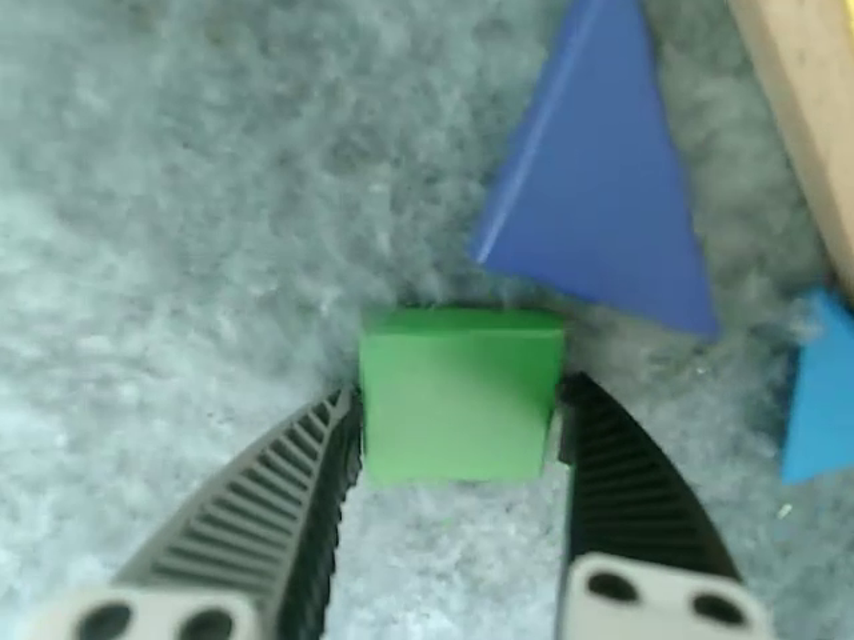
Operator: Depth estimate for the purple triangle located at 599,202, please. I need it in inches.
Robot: The camera is 3.7 inches from the purple triangle located at 599,202.
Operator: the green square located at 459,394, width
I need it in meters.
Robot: Probably around 0.035 meters.
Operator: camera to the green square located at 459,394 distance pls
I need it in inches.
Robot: 4.3 inches or so.
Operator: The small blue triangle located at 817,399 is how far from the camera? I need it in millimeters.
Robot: Around 117 millimeters.
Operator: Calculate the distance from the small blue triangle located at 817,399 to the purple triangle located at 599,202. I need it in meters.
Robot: About 0.063 meters apart.
